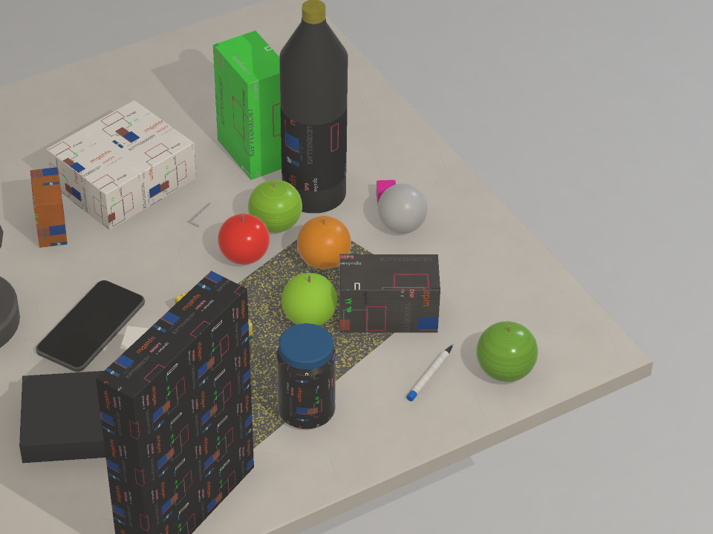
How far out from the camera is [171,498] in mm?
1997

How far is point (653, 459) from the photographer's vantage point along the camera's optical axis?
10.050 feet

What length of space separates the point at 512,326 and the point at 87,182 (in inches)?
23.99

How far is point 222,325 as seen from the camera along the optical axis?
1.931 m

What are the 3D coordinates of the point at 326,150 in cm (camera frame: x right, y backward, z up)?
(-4.0, -240.0, 15.4)

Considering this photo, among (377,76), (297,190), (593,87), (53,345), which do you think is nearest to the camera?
(53,345)

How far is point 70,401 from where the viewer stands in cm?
217.8

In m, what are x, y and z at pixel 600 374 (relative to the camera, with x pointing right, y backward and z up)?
(0.303, -2.266, -0.134)

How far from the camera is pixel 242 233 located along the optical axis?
2.356 metres

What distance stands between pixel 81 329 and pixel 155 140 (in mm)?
317

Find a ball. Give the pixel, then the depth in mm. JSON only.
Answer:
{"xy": [402, 208], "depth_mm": 2400}

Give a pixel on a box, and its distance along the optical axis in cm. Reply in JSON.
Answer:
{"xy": [249, 103], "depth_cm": 242.6}

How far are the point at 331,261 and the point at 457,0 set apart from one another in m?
1.756

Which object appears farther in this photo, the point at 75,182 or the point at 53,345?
the point at 75,182

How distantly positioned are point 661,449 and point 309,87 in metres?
1.090

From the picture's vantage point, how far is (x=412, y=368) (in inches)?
89.37

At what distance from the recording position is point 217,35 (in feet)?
9.051

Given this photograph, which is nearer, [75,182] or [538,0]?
[75,182]

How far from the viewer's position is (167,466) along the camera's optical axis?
1957 millimetres
